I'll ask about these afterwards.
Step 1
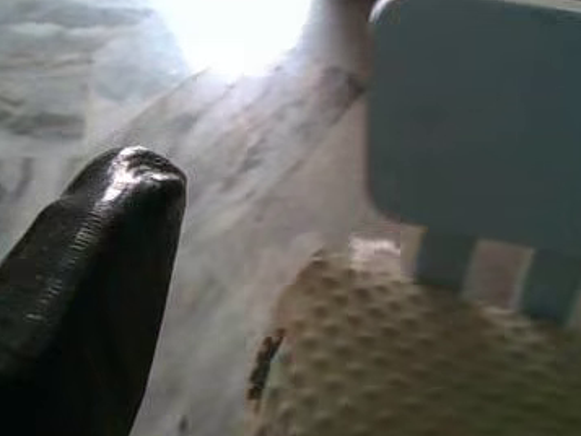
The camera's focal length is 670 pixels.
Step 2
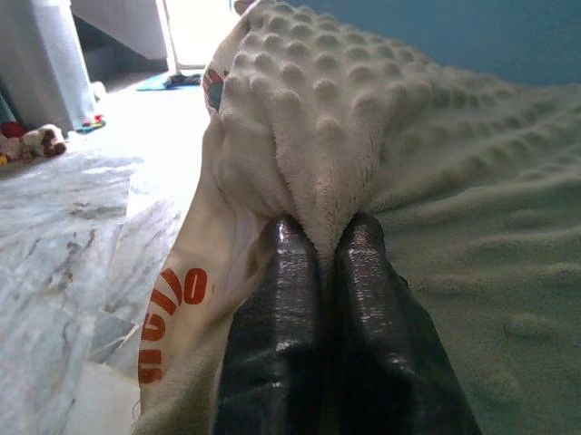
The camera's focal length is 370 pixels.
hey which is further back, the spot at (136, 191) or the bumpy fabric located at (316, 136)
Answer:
the spot at (136, 191)
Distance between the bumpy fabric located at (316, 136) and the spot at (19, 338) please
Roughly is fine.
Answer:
0.95 m
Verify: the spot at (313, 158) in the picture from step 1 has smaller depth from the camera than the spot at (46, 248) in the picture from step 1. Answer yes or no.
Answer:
no
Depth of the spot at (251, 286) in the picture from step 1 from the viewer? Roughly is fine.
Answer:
1.06 m
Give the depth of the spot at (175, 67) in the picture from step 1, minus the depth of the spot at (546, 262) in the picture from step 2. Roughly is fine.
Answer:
1.32 m
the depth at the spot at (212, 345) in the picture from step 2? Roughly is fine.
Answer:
0.09 m
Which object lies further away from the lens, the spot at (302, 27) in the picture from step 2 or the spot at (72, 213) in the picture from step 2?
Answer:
the spot at (72, 213) in the picture from step 2
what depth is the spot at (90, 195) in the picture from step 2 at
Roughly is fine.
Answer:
1.27 m
